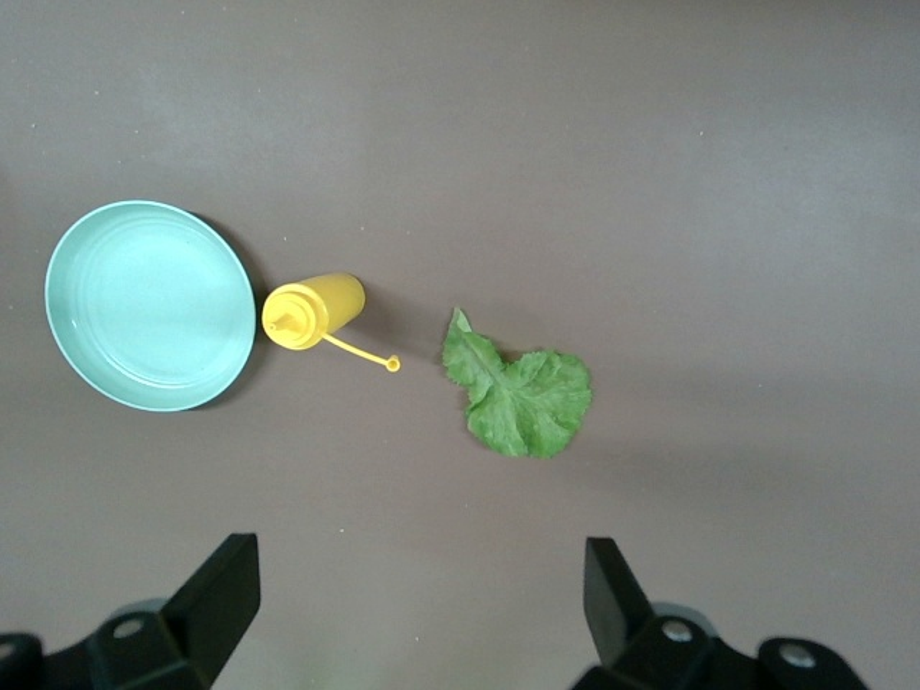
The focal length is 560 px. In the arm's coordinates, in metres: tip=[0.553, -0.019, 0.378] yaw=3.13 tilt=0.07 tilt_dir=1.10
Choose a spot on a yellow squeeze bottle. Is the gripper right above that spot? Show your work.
Yellow squeeze bottle: pixel (302, 315)
Where the gripper would land: (461, 339)
Error right in the image ≈ -0.106 m
Error up in the image ≈ 0.041 m
Image right, in the arm's axes = (cos(yaw), sin(yaw)) = (cos(3.13), sin(3.13)) = (-1.000, 0.012)
Image up, in the arm's axes = (-sin(yaw), cos(yaw)) = (-0.012, -1.000)
Move = error right · image right + error up · image up = -0.106 · (-1.000, 0.012) + 0.041 · (-0.012, -1.000) = (0.106, -0.042) m
Goal = tip + move = (0.553, -0.019) + (0.106, -0.042) = (0.659, -0.061) m
Length of the move = √(0.106² + (-0.042)²) = 0.114 m
Lined up (within 0.02 m)? 0.114 ≥ 0.02, so no
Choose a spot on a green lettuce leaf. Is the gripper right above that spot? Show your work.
Green lettuce leaf: pixel (532, 401)
Where the gripper would land: (461, 339)
Error right in the image ≈ 0.068 m
Error up in the image ≈ -0.061 m
Image right, in the arm's axes = (cos(yaw), sin(yaw)) = (cos(3.13), sin(3.13)) = (-1.000, 0.012)
Image up, in the arm's axes = (-sin(yaw), cos(yaw)) = (-0.012, -1.000)
Move = error right · image right + error up · image up = 0.068 · (-1.000, 0.012) + (-0.061) · (-0.012, -1.000) = (-0.067, 0.062) m
Goal = tip + move = (0.553, -0.019) + (-0.067, 0.062) = (0.486, 0.043) m
Length of the move = √((-0.067)² + 0.062²) = 0.091 m
Lined up (within 0.02 m)? 0.091 ≥ 0.02, so no
